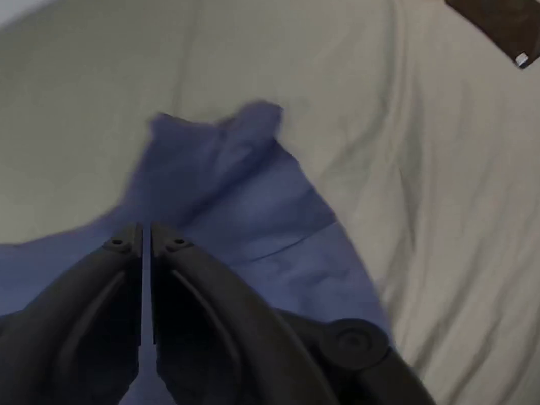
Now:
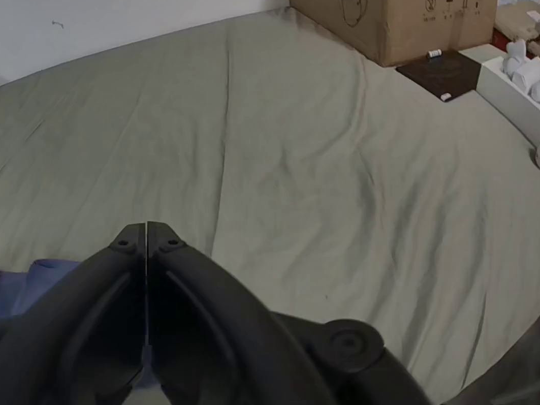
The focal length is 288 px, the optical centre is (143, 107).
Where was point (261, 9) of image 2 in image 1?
out of view
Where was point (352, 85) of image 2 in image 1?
[384, 26]
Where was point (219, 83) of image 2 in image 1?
[180, 26]
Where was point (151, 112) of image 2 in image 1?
[84, 79]
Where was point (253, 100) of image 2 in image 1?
[224, 54]
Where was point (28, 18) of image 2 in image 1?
out of view
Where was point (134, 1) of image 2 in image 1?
out of view
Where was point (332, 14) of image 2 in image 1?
out of view
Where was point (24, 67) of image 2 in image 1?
out of view
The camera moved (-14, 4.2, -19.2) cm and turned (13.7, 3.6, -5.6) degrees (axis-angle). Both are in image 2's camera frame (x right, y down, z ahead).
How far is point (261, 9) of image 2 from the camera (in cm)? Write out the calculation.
In image 1: out of view, so can't triangulate
Estimated depth ≈ 105.4 cm
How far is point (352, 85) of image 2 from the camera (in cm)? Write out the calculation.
In image 1: (384, 26)
Lens distortion: too large to triangulate
Estimated depth ≈ 48.9 cm
